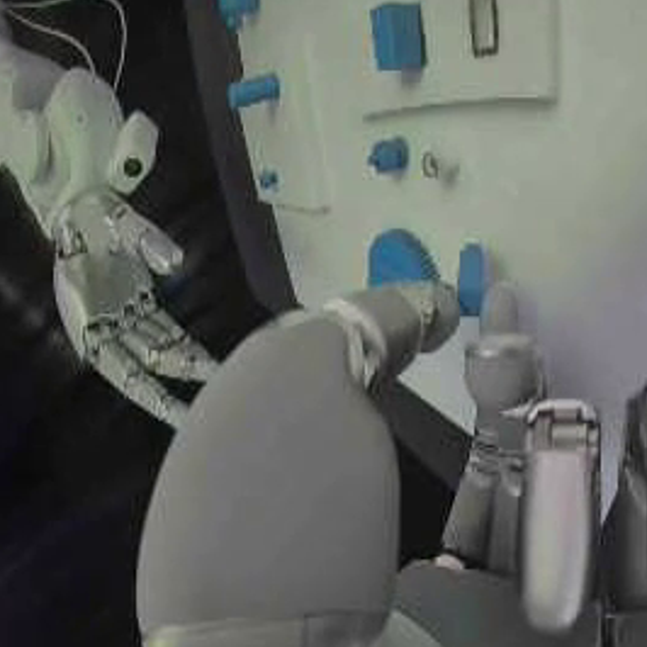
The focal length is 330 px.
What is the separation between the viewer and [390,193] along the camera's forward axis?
0.189 m

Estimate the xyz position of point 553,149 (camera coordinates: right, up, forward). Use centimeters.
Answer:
(7.8, 5.4, 9.3)

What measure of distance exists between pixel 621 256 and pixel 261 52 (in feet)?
0.970

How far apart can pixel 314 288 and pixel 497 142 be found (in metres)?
0.256

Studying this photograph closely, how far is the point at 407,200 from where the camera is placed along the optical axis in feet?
0.586

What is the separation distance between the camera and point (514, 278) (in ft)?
0.436

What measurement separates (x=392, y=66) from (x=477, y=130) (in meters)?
0.041

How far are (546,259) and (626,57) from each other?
7.2 centimetres

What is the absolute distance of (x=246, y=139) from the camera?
13.32 inches

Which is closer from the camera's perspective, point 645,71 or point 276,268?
point 645,71

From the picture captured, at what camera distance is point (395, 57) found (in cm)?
11.8

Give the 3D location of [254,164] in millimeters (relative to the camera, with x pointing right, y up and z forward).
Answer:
(-78, 133, 342)

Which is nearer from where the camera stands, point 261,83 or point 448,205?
point 448,205

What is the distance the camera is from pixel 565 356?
120 millimetres

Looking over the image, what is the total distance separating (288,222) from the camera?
355mm

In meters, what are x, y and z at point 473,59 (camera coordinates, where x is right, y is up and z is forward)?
(0.049, 0.083, 0.102)

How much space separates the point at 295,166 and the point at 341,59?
9.8cm

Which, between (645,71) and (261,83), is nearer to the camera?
(645,71)

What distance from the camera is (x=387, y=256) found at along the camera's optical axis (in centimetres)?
19.4

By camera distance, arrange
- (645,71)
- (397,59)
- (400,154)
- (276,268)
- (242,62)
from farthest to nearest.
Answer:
1. (276,268)
2. (242,62)
3. (400,154)
4. (397,59)
5. (645,71)

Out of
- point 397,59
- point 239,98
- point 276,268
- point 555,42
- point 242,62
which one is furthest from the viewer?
point 276,268

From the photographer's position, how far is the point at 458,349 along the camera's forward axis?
0.191 meters

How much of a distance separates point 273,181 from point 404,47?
200 mm
